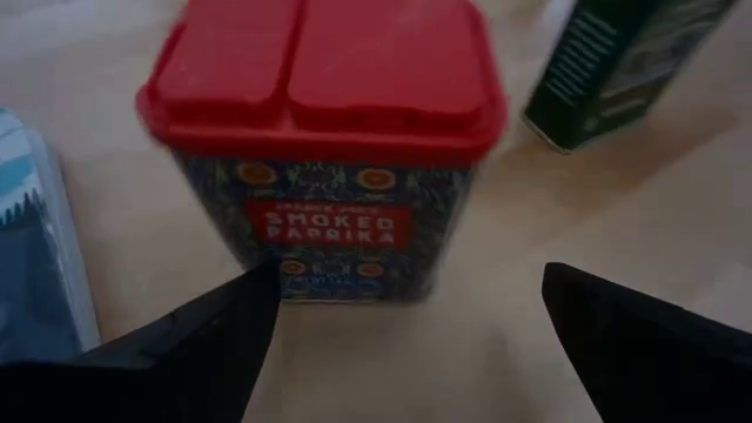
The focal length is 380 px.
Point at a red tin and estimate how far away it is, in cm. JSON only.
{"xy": [323, 140], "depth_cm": 6.3}
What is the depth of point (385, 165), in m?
0.07
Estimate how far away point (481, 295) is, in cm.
13.1
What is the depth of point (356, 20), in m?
0.07
